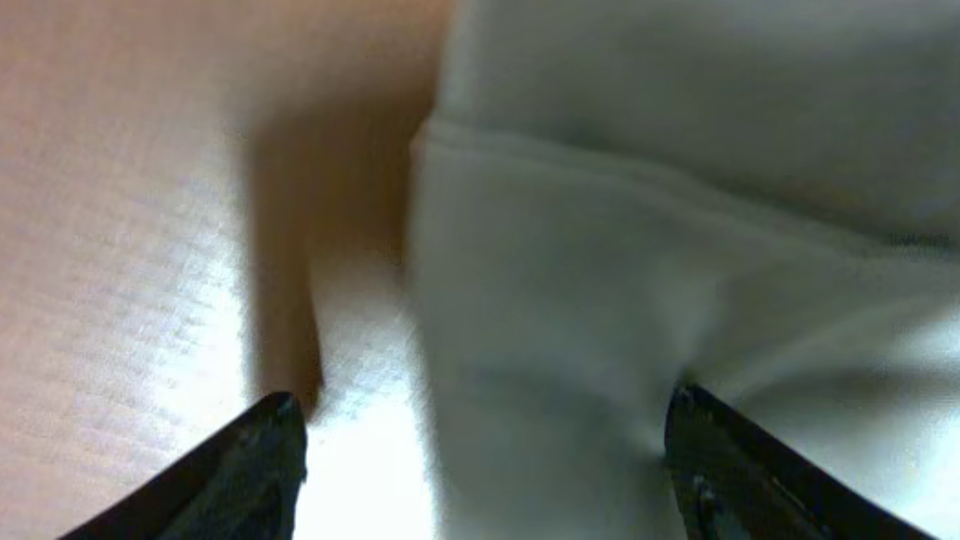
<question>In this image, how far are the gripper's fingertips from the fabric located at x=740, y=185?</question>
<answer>About 5.7 cm.</answer>
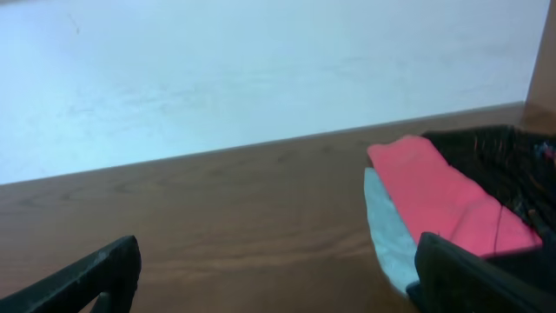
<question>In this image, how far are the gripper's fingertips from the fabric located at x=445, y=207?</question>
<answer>About 33.1 cm.</answer>
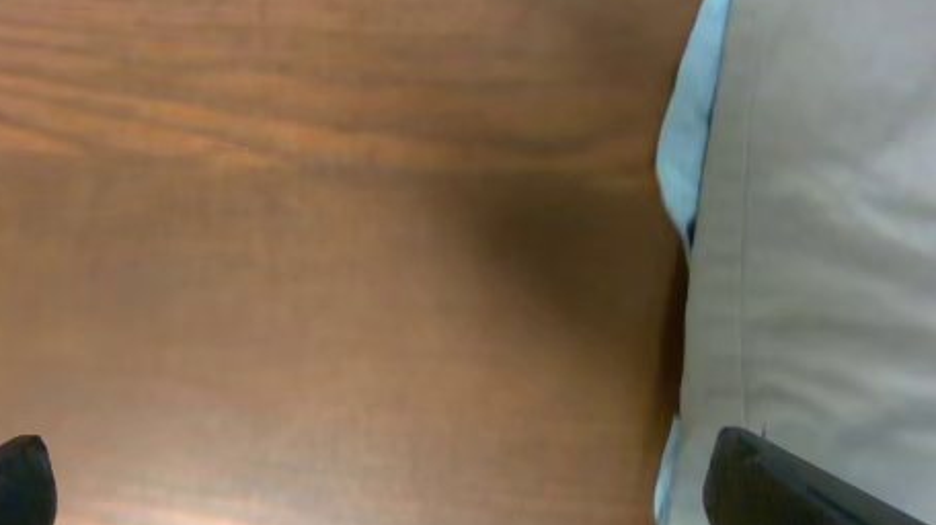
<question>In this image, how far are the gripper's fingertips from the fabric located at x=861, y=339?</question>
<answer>About 26.8 cm.</answer>
